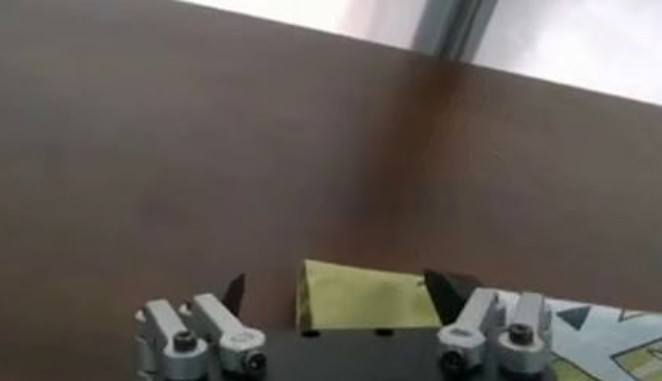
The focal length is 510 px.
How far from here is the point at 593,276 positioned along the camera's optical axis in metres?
0.320

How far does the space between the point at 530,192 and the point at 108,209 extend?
0.282 meters

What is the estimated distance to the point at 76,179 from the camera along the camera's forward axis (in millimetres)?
273

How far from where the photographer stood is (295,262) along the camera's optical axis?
0.269m

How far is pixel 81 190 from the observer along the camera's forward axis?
0.881ft

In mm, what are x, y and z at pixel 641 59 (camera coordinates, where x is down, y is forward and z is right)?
(-187, 718, 441)

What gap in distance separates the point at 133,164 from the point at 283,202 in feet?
0.296

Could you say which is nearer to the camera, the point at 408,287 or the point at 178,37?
the point at 408,287

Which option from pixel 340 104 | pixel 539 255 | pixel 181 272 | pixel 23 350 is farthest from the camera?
pixel 340 104

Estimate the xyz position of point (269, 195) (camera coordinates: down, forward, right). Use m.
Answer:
(0.002, 0.302, -0.037)

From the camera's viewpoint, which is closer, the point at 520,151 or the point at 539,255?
the point at 539,255

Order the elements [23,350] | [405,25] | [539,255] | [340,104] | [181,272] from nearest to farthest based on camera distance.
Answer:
1. [23,350]
2. [181,272]
3. [539,255]
4. [340,104]
5. [405,25]

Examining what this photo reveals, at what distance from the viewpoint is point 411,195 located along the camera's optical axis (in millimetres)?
335

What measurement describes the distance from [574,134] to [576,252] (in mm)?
163

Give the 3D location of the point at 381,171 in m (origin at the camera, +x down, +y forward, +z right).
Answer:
(-0.013, 0.346, 0.034)

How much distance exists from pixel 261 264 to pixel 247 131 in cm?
11.3

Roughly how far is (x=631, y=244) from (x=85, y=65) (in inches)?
15.82

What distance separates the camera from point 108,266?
23.9 cm

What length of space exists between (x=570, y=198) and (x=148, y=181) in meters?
0.294

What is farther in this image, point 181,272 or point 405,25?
point 405,25

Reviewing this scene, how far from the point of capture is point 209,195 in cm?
28.9

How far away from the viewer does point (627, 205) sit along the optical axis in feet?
1.276

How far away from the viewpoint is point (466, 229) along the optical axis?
0.323 meters
